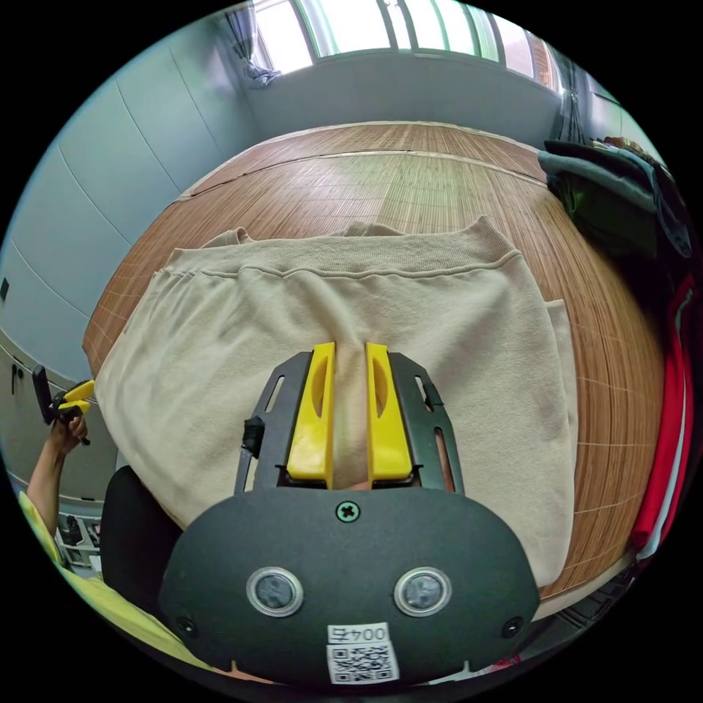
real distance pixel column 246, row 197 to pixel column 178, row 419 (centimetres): 55.8
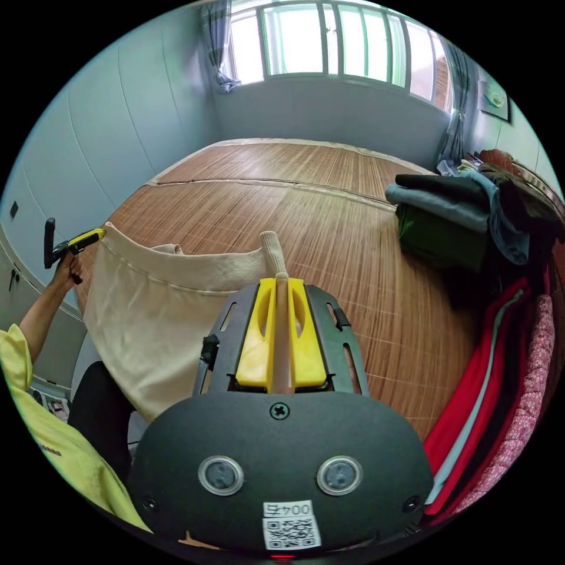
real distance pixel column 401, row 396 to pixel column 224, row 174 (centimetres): 107.5
